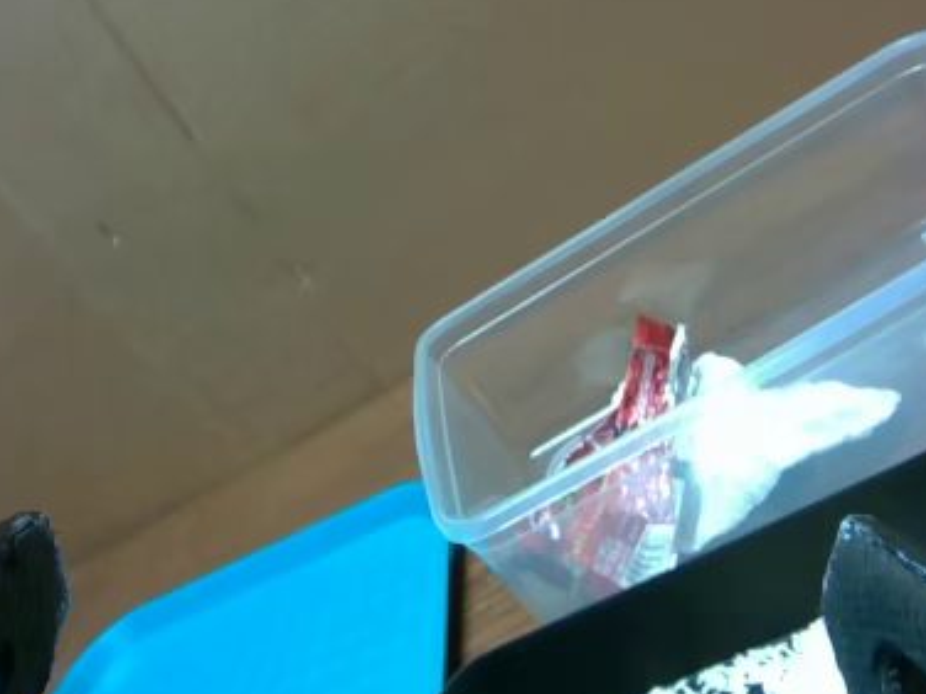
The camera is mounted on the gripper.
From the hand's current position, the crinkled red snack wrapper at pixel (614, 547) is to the right.
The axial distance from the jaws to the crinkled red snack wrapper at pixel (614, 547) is 14.8 cm.
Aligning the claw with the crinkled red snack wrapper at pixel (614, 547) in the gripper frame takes 6.2 cm to the right and 14.1 cm down.
